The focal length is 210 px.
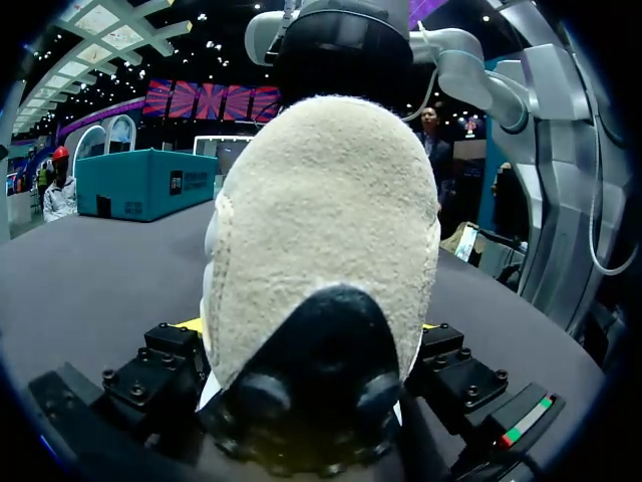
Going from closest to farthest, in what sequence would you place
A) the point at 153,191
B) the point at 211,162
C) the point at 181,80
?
the point at 153,191 → the point at 211,162 → the point at 181,80

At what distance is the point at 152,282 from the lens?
155 millimetres

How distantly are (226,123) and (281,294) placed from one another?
5.385 m

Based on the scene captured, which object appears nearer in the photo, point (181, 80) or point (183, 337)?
point (183, 337)

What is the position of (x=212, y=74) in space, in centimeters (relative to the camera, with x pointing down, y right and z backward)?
(-403.1, -247.9, -353.2)

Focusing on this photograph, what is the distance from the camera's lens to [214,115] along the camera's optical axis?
3998mm

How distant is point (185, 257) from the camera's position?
0.719ft

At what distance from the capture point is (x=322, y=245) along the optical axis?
47 millimetres

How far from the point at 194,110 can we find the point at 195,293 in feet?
18.144

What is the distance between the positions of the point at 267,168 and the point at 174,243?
0.908ft

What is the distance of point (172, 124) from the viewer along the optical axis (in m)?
3.688

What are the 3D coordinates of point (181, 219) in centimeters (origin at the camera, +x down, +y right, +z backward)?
(-4.3, -27.2, -37.2)

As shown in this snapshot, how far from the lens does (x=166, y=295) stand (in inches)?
5.65

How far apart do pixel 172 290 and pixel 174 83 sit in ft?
19.750

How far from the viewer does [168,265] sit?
0.630 feet

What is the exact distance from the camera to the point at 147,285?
0.148 m

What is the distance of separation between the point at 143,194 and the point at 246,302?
410 mm

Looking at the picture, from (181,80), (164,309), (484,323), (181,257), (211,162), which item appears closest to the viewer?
(164,309)

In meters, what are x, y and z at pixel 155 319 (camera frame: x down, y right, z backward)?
(0.057, -0.114, -0.114)

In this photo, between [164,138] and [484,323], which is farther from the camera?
[164,138]

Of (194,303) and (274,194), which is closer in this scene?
(274,194)

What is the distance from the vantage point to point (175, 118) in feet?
12.032

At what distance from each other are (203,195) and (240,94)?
5046 millimetres
